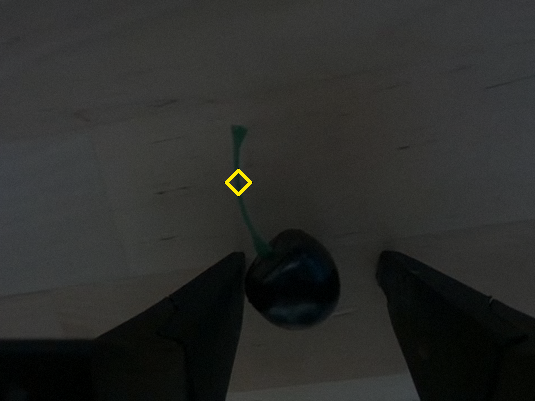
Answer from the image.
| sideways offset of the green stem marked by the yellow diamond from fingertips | 19 mm to the left. |
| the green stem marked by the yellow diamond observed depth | 98 mm. |
